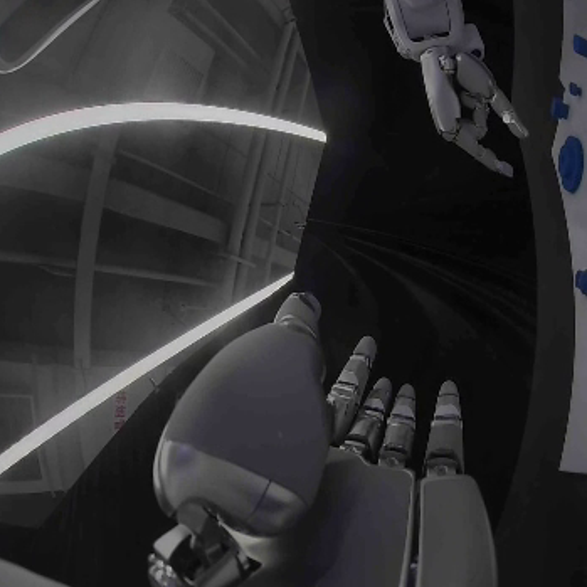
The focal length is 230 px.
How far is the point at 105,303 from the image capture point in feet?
5.29

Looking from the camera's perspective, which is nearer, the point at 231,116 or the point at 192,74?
the point at 231,116

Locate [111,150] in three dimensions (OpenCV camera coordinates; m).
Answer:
(-1.249, -0.812, 1.198)

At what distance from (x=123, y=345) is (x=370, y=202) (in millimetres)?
2264

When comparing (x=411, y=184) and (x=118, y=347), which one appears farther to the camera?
(x=118, y=347)

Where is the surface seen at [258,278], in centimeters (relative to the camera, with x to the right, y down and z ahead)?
(-41.7, -14.5, 271.7)

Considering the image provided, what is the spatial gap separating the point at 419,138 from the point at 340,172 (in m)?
0.52

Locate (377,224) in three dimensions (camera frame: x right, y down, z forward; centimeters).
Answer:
(43.0, -28.7, 112.6)

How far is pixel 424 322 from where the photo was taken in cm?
81.5

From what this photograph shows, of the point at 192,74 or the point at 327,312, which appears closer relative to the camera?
the point at 327,312

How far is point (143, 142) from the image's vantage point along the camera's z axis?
156.1 cm

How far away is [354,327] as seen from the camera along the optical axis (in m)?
0.98

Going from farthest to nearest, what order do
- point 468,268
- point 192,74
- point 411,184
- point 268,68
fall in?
point 268,68, point 192,74, point 411,184, point 468,268

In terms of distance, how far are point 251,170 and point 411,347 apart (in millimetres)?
2001

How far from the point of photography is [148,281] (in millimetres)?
1923

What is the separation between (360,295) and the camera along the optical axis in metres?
1.02

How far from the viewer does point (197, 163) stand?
2.04m

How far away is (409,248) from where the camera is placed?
98.8cm

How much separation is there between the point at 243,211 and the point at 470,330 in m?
2.05

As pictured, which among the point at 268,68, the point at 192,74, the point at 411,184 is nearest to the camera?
the point at 411,184

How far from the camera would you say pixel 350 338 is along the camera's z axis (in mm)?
971

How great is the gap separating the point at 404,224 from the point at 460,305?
16.92 inches

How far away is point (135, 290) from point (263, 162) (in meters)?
1.61
